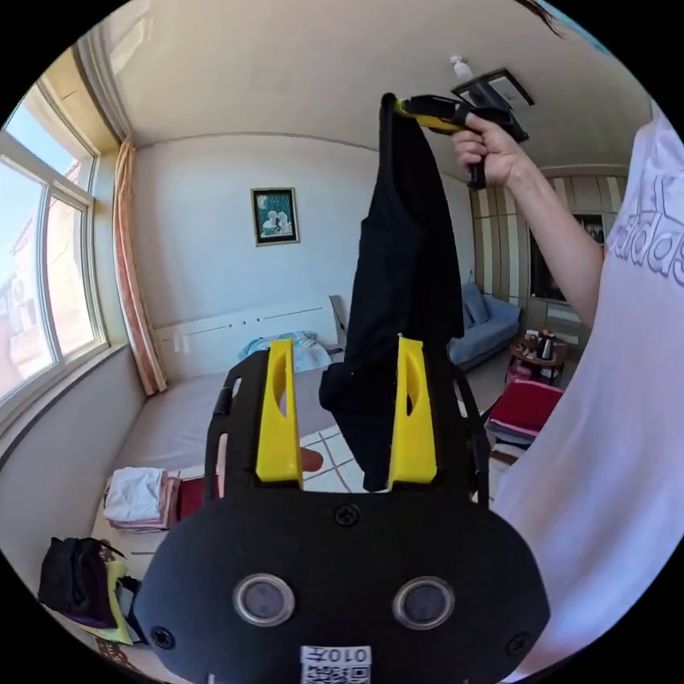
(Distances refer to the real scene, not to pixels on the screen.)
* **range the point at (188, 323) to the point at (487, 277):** 4.78 m
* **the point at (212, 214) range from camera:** 1.90 m
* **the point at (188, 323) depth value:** 2.02 m
